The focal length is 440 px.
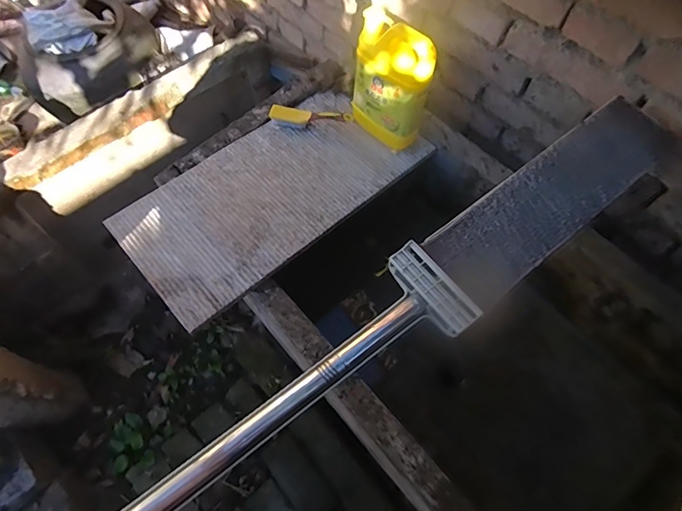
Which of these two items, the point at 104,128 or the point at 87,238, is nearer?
the point at 104,128

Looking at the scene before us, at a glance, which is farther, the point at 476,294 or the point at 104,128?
the point at 104,128

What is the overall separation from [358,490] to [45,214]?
1120 mm

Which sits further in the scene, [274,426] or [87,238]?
[87,238]

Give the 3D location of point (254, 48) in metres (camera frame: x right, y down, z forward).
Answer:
(-0.252, -0.604, 1.272)

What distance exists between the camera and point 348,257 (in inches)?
41.36

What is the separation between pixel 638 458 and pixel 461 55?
78.3 cm

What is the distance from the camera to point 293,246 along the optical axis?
29.99 inches

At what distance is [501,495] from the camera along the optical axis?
0.82m

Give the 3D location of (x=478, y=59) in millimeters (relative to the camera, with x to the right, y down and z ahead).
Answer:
(257, -369, 847)

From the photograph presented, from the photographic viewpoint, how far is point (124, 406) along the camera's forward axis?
1358 millimetres

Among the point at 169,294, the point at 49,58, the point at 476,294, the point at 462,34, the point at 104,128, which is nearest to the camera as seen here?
the point at 476,294

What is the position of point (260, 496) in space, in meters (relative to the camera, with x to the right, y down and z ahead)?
(-0.229, 0.680, 1.236)

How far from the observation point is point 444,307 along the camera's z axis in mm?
516

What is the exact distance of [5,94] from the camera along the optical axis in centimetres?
164.0

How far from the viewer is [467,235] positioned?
22.18 inches

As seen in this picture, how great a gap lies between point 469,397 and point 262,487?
705mm

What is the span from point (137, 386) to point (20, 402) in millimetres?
354

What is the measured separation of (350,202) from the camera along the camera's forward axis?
81.8 centimetres

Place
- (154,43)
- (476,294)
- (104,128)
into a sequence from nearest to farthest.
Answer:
(476,294)
(104,128)
(154,43)

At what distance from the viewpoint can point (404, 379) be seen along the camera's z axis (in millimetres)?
980

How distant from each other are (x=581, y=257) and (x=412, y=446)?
45.4 centimetres

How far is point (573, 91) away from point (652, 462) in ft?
2.05
